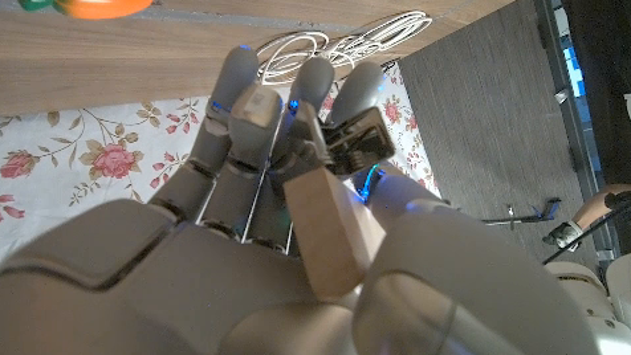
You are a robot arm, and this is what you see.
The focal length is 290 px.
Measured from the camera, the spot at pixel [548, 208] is 181.8 cm away.
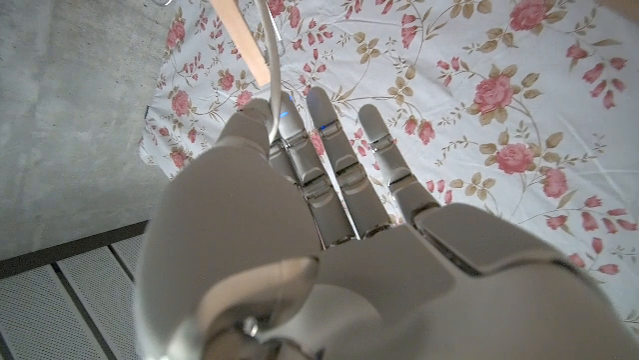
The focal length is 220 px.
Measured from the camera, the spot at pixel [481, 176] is 40.2 cm away.
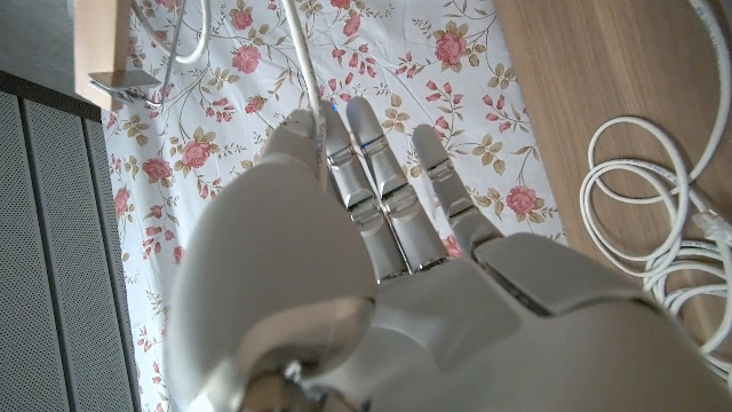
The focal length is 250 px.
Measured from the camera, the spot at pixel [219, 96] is 54.1 cm away.
